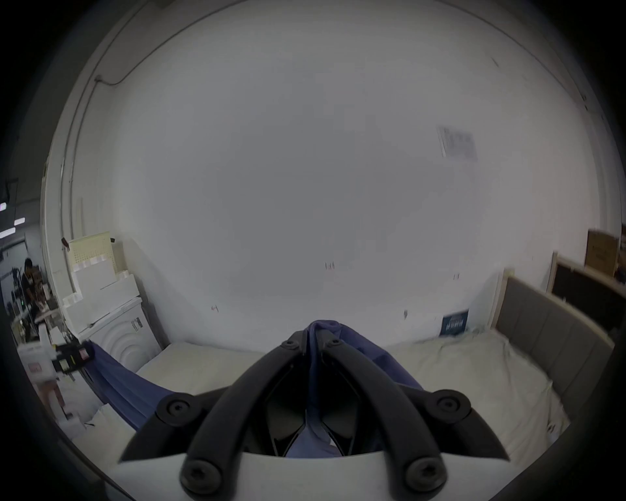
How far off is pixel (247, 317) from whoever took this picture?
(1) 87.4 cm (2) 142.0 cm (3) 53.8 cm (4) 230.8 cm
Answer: 1
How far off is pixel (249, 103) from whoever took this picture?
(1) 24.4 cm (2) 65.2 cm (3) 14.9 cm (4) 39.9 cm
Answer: 2
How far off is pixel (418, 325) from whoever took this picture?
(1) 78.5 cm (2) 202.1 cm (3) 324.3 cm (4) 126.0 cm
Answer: 1
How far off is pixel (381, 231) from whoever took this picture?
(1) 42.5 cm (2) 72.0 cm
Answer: 2
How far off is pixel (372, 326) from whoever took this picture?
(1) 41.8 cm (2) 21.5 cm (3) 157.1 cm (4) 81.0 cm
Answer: 4
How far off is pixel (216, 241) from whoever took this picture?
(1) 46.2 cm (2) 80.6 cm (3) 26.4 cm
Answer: 2
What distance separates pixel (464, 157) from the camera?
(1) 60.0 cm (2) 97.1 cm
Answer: 1
